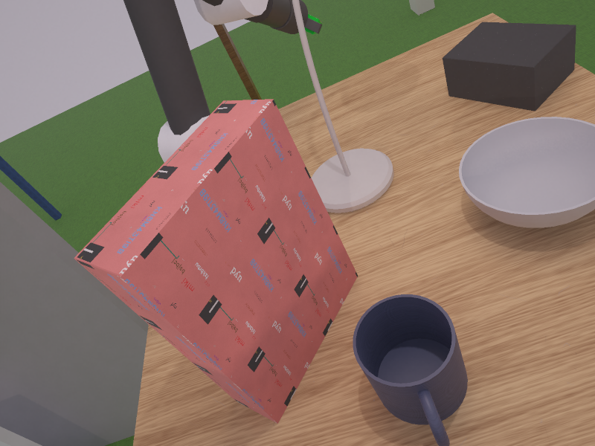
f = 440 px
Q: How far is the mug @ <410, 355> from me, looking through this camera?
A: 45.8 cm
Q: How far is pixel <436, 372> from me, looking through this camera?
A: 35.7 cm
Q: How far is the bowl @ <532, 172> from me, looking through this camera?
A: 55.9 cm
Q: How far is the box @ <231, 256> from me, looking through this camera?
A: 37.5 cm
